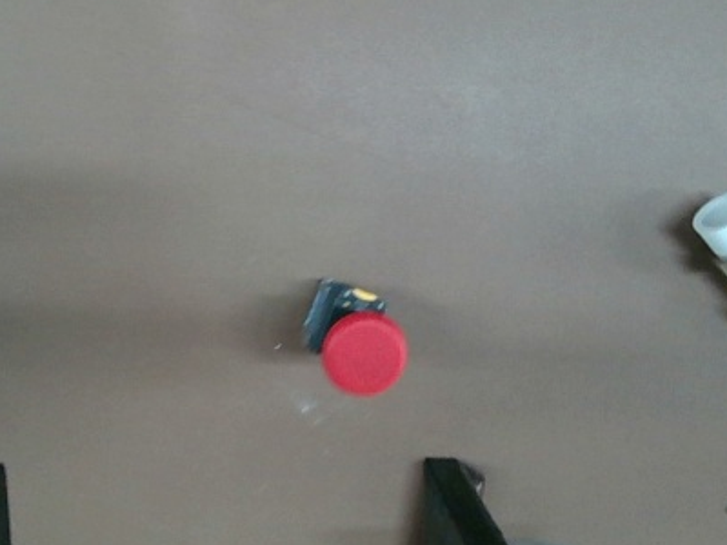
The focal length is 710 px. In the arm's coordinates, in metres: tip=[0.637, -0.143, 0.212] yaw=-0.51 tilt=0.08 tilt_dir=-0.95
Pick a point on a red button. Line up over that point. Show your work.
Red button: pixel (364, 347)
Going straight down, the gripper lands at: (214, 278)
Offset right in the image ≈ 0.066 m
Offset up in the image ≈ -0.018 m
Image right, in the arm's axes = (cos(yaw), sin(yaw)) = (cos(-0.51), sin(-0.51)) = (0.873, -0.488)
Image up, in the arm's axes = (-sin(yaw), cos(yaw)) = (0.488, 0.873)
Move = offset right × image right + offset up × image up = 0.066 × (0.873, -0.488) + (-0.018) × (0.488, 0.873) = (0.049, -0.048) m
New position = tip + move = (0.637, -0.143) + (0.049, -0.048) = (0.686, -0.191) m
Length of the move = √(0.049² + (-0.048)²) = 0.069 m
Lined up to begin with (within 0.02 m)? 0.069 ≥ 0.02, so no
